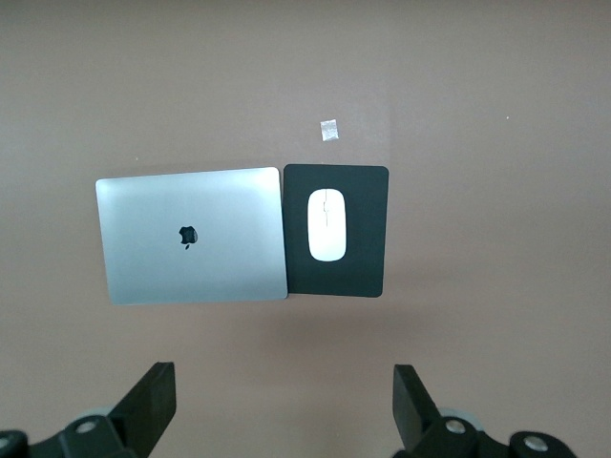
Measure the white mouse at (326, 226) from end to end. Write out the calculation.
Physical size ≈ 11.3 cm
Edges: (325, 189), (328, 260)
Size in the image = √((328 − 325)² + (260 − 189)²) = 71 px
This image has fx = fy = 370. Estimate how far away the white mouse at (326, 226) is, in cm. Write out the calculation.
Depth = focal length × physical size ÷ size in the image = 370 × 11.3 ÷ 71 = 58.9 cm
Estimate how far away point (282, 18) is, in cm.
55.1
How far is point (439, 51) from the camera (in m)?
0.539
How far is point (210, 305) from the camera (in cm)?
61.9
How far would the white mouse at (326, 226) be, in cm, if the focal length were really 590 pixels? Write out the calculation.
Depth = focal length × physical size ÷ size in the image = 590 × 11.3 ÷ 71 = 93.9 cm
